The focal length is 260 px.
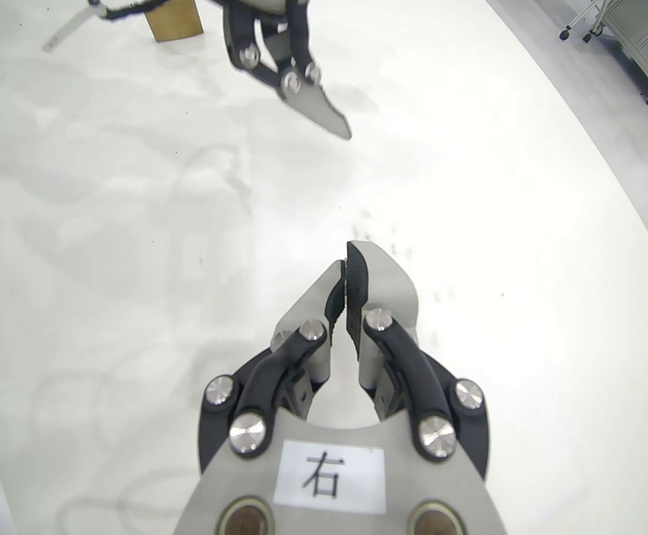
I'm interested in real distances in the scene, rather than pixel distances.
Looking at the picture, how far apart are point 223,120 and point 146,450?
0.237 m

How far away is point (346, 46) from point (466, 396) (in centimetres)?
31.4

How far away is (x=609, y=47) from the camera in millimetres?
1748

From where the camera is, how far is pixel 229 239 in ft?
0.598

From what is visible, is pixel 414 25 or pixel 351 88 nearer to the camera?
pixel 351 88

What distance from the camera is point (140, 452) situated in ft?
0.483

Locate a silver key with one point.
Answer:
(67, 28)

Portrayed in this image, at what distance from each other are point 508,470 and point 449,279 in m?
0.136

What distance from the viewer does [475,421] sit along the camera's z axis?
0.062 metres

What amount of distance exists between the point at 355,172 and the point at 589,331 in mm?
236

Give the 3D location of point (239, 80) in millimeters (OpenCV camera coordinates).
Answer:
(-74, -166, 220)

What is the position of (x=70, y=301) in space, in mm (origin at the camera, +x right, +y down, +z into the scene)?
(-165, 22, 163)

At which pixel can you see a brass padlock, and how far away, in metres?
(175, 23), 0.212 metres

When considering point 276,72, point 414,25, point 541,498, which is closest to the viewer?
point 276,72

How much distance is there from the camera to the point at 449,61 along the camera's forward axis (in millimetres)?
254

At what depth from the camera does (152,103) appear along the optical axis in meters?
0.206

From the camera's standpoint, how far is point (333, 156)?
20.7 cm

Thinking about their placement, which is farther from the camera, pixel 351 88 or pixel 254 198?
pixel 351 88

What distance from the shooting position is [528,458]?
16.4cm
